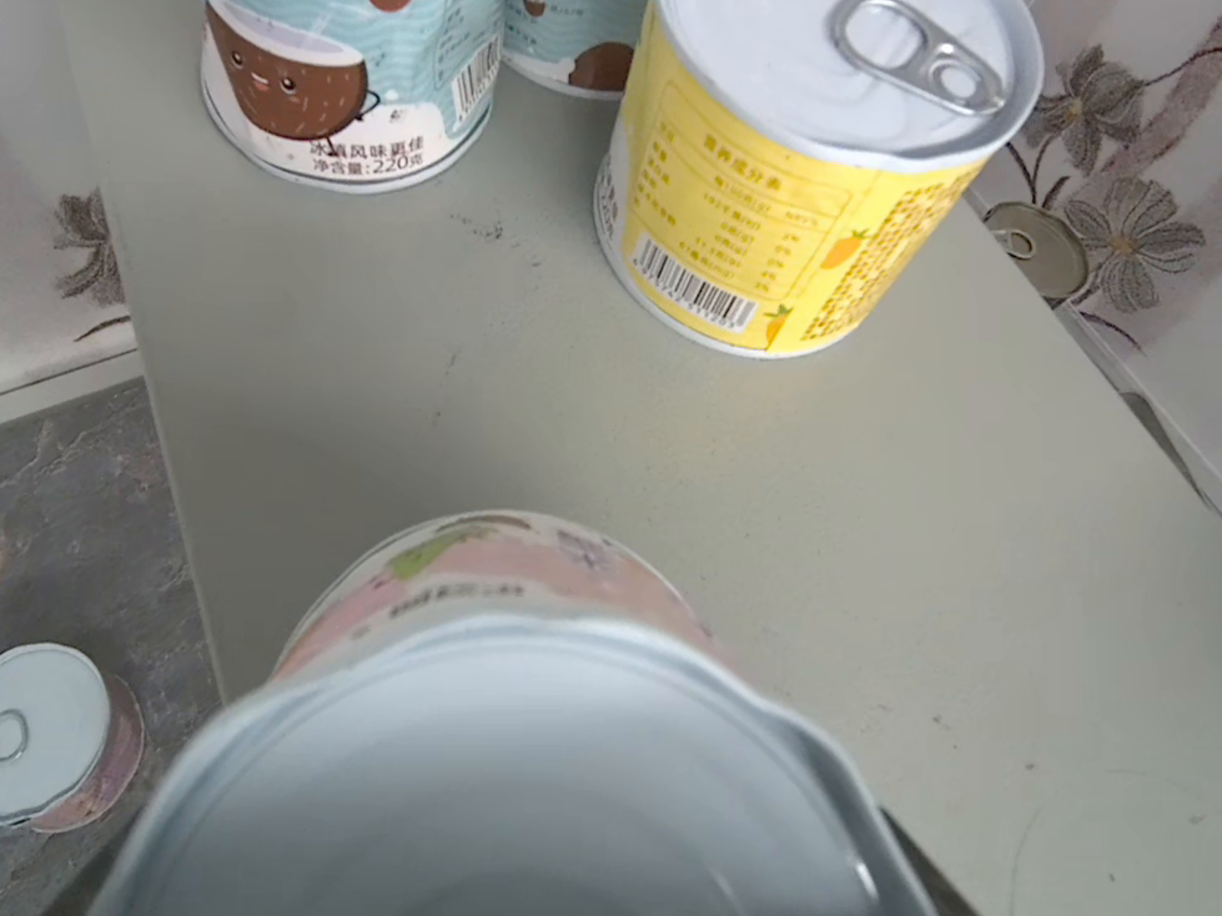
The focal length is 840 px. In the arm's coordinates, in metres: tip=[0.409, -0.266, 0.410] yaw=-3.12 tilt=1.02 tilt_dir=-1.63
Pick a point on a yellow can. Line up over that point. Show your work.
Yellow can: pixel (836, 73)
Where the gripper would land: (464, 866)
Gap right in the picture ≈ 0.062 m
Gap up in the picture ≈ 0.116 m
Picture right, in the arm's axes = (cos(yaw), sin(yaw)) = (cos(-3.12), sin(-3.12)) = (-1.000, -0.022)
Picture up, in the arm's axes = (-sin(yaw), cos(yaw)) = (0.022, -1.000)
Move = gap right × picture right + gap up × picture up = 0.062 × (-1.000, -0.022) + 0.116 × (0.022, -1.000) = (-0.059, -0.117) m
Target = tip + move = (0.409, -0.266) + (-0.059, -0.117) = (0.350, -0.383) m
Distance to move = √((-0.059)² + (-0.117)²) = 0.131 m
Already lined up (within 0.02 m)? 0.131 ≥ 0.02, so no
